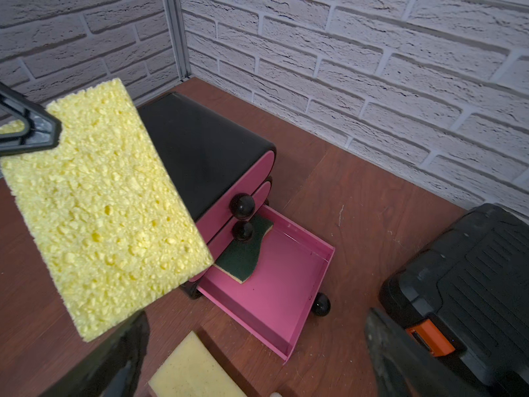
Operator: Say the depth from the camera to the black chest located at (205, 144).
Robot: 0.278 meters
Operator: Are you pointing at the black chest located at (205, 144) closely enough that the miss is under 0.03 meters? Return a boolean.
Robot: false
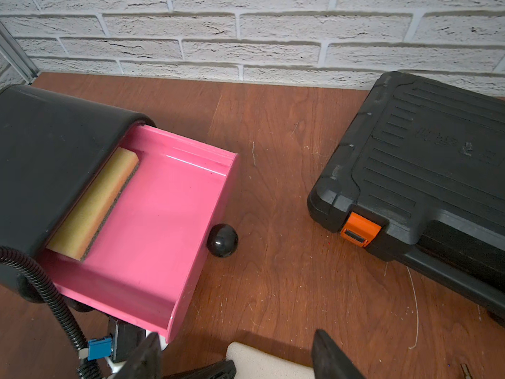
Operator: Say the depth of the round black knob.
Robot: 0.237 meters
